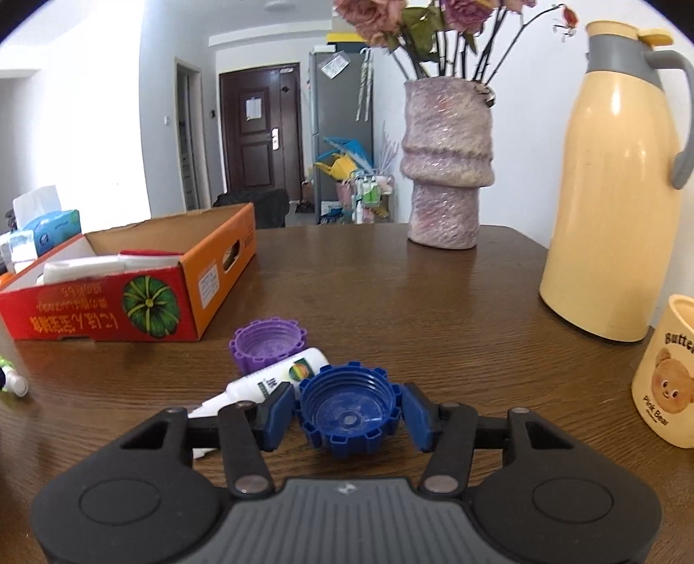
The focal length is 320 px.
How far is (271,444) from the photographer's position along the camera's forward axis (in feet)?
0.30

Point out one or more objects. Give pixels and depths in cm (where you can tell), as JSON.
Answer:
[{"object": "cream thermos jug", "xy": [616, 195]}, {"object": "bear mug", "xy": [668, 382]}, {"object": "blue ribbed cap", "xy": [347, 412], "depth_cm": 14.2}, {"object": "pink vase", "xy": [447, 174], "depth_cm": 36.8}, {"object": "small white bottle", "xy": [269, 382]}, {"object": "purple cap", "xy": [267, 347], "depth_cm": 21.6}]

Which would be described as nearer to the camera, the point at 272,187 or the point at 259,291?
the point at 259,291

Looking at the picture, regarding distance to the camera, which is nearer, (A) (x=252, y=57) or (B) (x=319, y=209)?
(B) (x=319, y=209)

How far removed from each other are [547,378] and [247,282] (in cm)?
31.1

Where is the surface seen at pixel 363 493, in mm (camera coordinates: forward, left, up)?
(53, -3, -33)

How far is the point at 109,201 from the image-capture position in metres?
2.15

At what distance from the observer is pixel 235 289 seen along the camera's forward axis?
13.29 inches

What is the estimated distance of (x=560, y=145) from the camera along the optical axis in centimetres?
44.8

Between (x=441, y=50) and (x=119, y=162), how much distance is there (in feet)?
9.37

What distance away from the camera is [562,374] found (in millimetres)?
202

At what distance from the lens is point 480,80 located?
0.31 metres

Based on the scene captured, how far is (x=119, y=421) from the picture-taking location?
0.556ft

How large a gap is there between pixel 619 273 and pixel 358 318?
0.794ft

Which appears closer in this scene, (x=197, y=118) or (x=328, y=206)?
(x=328, y=206)

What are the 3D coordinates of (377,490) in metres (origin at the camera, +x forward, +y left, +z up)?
(0.054, -0.005, -0.033)

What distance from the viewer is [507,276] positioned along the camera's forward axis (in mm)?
356

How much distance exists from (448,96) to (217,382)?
397 millimetres
